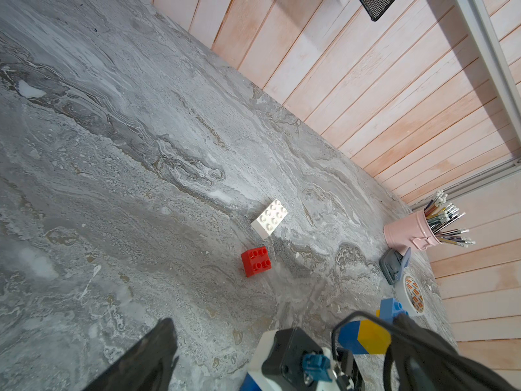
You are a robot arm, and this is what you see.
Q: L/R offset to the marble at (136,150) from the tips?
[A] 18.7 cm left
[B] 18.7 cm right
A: A
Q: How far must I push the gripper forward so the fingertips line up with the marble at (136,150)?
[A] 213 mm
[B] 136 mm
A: A
